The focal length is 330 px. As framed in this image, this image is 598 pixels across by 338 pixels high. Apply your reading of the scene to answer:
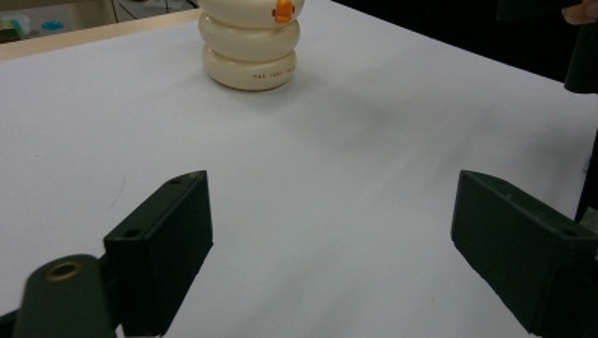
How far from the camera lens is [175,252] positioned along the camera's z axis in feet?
0.260

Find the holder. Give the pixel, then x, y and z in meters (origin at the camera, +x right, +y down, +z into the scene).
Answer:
[251, 36], at (-0.043, -0.121, 0.301)

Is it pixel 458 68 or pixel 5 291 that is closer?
pixel 5 291

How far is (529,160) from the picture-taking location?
0.308 m

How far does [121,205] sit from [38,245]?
48mm

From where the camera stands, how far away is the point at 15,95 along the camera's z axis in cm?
29.7

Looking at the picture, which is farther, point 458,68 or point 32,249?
point 458,68

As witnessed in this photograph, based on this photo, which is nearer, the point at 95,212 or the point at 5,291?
the point at 5,291

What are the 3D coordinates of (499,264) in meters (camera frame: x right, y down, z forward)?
(0.051, 0.025, 0.083)

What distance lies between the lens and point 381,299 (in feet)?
0.632

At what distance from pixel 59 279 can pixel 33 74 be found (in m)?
0.360

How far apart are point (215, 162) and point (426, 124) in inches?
8.53

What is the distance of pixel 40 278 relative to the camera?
0.062 m

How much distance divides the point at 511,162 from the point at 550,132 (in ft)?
0.306

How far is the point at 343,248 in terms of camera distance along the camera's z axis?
0.216 metres

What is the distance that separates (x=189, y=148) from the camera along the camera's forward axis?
272 mm

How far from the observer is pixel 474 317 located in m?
0.190

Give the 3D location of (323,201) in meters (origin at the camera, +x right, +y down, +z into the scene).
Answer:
(0.019, 0.024, 0.245)
